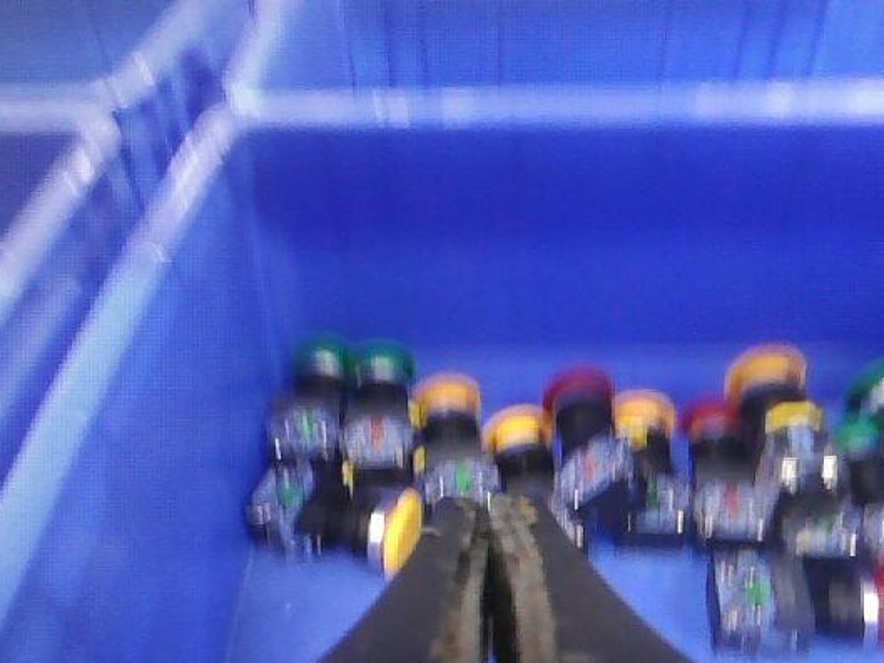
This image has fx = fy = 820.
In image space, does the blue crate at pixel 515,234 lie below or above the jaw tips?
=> Above.
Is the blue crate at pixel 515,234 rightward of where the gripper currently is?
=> Yes.
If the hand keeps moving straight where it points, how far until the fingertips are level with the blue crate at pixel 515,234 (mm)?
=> 322mm.
